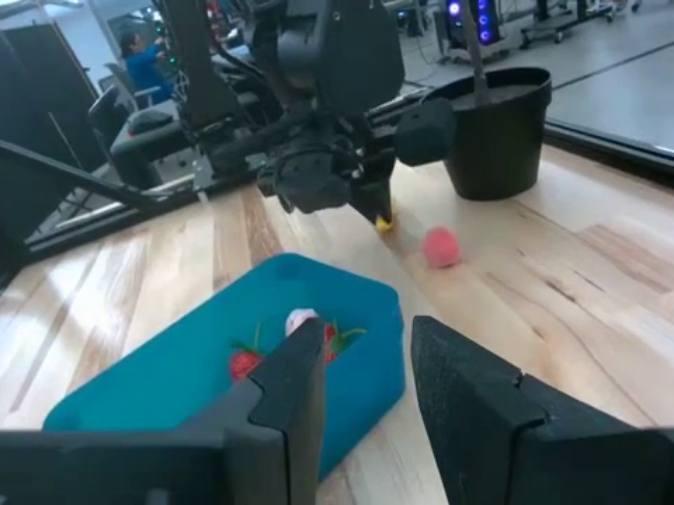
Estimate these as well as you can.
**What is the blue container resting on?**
It is resting on a light-coloured wooden table.

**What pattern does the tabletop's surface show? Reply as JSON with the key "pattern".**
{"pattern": "wood grain"}

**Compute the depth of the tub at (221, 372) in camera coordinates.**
approximately 0.318m

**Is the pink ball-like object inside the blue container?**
No, the pink object is outside the blue container.

